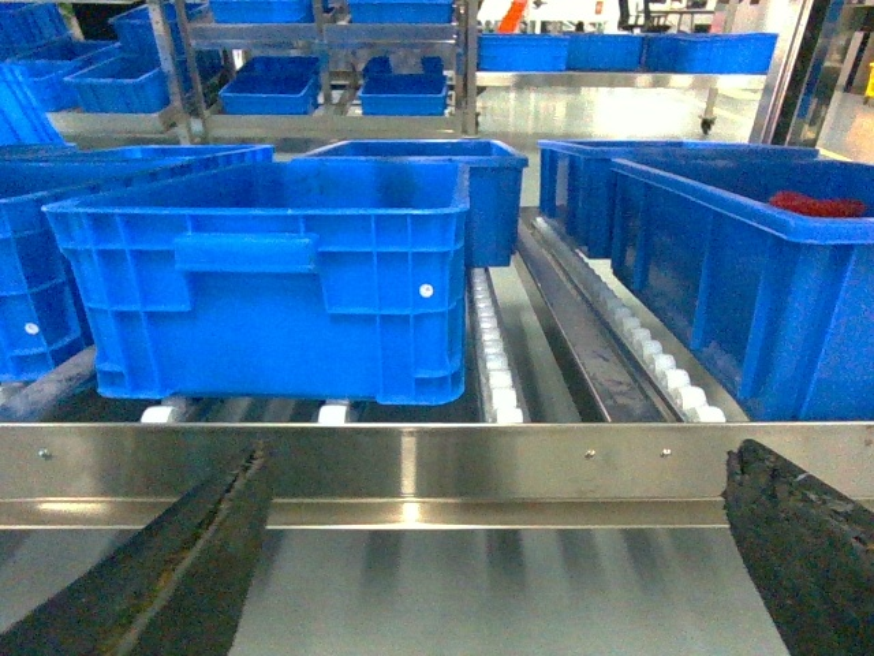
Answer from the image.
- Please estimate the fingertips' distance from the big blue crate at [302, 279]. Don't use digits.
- Thirty-four centimetres.
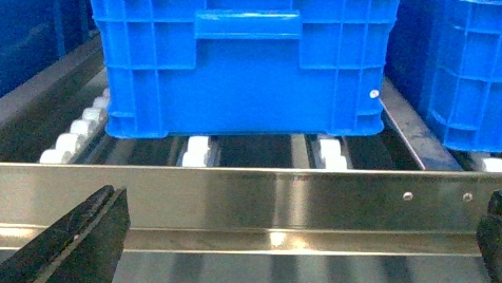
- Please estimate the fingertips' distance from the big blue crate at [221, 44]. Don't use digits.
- Thirty-four centimetres.
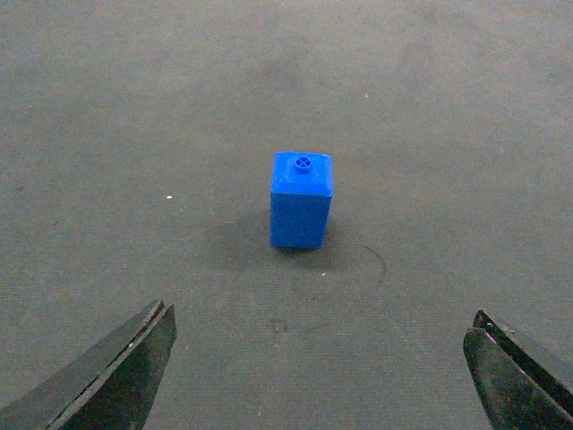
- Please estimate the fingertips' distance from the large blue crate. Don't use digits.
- Sixteen centimetres.
